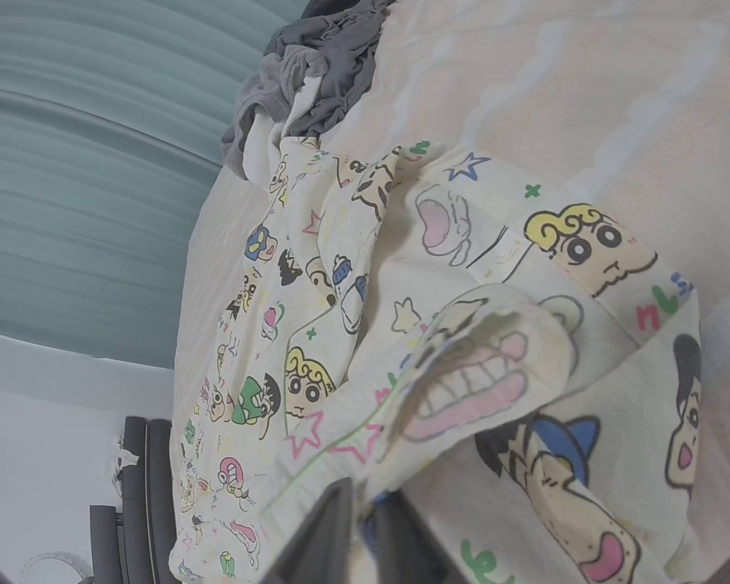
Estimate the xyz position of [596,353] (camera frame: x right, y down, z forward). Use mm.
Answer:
(74, 17, 73)

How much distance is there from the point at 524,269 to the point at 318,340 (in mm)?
115

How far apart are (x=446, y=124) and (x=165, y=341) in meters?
2.327

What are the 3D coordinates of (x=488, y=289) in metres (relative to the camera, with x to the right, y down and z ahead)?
(0.049, -0.002, 0.106)

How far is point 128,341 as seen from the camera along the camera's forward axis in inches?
64.20

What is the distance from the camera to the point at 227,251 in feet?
1.638

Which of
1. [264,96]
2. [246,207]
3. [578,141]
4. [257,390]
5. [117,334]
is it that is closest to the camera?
[578,141]

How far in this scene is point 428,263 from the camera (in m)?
0.137

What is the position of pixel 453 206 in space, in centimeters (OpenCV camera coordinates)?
(4.4, -4.3, 13.5)

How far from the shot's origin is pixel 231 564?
6.60 inches

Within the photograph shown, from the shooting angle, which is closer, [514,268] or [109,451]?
[514,268]

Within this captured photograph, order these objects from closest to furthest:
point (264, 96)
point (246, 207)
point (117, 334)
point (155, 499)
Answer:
1. point (264, 96)
2. point (246, 207)
3. point (155, 499)
4. point (117, 334)

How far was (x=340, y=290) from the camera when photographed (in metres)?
0.164

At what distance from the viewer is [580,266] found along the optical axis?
0.280 feet

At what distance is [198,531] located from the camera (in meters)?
0.208

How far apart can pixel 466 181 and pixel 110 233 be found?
1.831 metres

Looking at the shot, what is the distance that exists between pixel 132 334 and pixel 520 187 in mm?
2333

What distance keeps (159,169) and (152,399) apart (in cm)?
160.7

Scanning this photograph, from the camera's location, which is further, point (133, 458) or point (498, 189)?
point (133, 458)

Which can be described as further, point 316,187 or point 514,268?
point 316,187

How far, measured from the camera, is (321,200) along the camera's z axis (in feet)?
0.662

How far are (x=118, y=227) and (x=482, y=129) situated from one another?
179.5 centimetres

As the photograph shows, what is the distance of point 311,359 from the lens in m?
0.158
